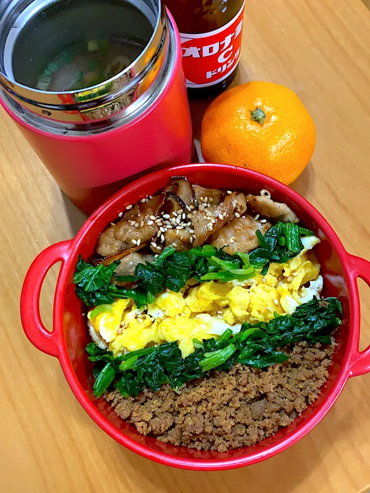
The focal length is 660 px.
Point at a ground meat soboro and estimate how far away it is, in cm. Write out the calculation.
Position in the image: (229, 402)
Edges: (123, 418), (326, 378)
Span in pixels = √((326 - 123)² + (418 - 378)²) = 207 px
True span ≈ 10.8 cm
Depth = focal length · true span / span in pixels = 660 · 10.8 / 207 = 34.4 cm
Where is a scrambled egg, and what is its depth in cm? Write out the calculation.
Position in the image: (209, 308)
Edges: (93, 339), (320, 276)
Span in pixels = √((320 - 93)² + (339 - 276)²) = 236 px
True span ≈ 13.2 cm
Depth = focal length · true span / span in pixels = 660 · 13.2 / 236 = 36.9 cm
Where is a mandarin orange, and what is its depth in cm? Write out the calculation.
Position in the image: (259, 130)
Edges: (204, 118), (314, 143)
Span in pixels = √((314 - 204)² + (143 - 118)²) = 113 px
True span ≈ 6.3 cm
Depth = focal length · true span / span in pixels = 660 · 6.3 / 113 = 36.8 cm
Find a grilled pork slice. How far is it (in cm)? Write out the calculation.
Position in the image: (130, 228)
Edges: (99, 254), (162, 202)
Span in pixels = √((162 - 99)² + (254 - 202)²) = 82 px
True span ≈ 4.5 cm
Depth = focal length · true span / span in pixels = 660 · 4.5 / 82 = 36.2 cm
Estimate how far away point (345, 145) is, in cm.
40.7
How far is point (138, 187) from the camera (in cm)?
34.8
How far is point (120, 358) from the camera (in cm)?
35.8
